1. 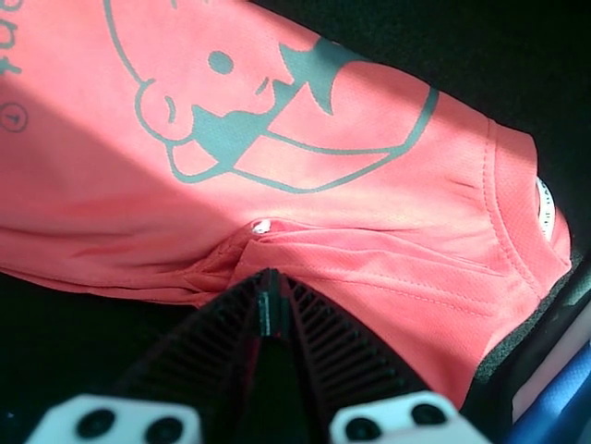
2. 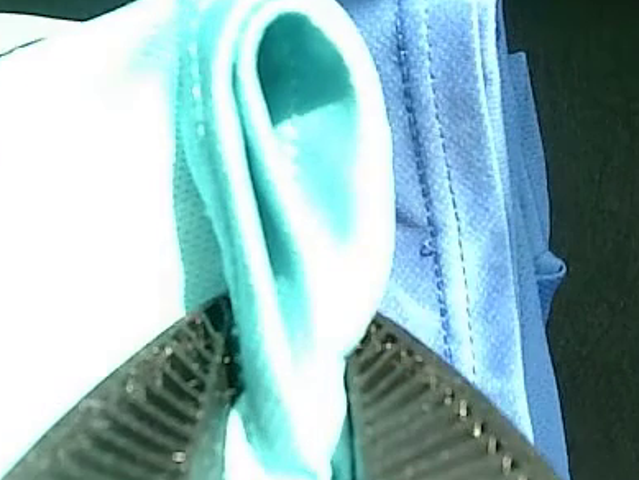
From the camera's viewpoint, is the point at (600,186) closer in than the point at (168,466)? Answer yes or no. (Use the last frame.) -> no
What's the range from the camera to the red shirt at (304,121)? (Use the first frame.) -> Somewhere near 17.6 centimeters.
